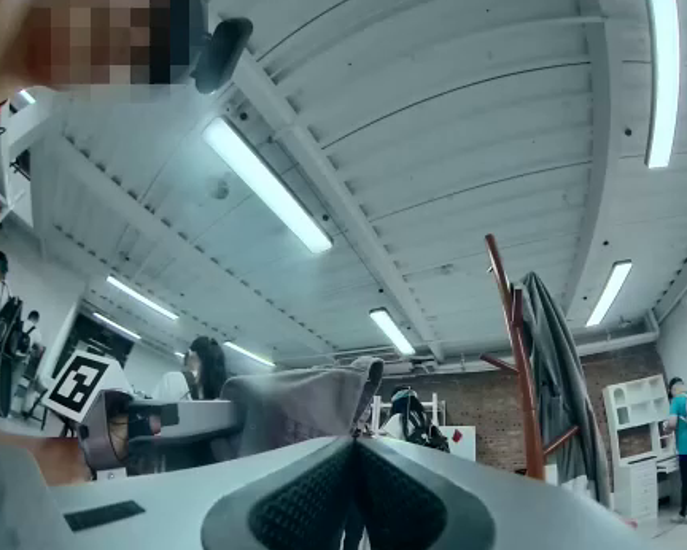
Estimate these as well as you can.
How far off is the rack seen at (519, 345) from whoever took this picture, in metres? Number only. -> 0.43
Depth reading at pixel (392, 372), in metres? Number only. -> 4.16
Tell me which of pixel (465, 255) and pixel (395, 189) is more distant from the lens. -> pixel (465, 255)
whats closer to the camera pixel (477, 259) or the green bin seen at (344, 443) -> Not in the image
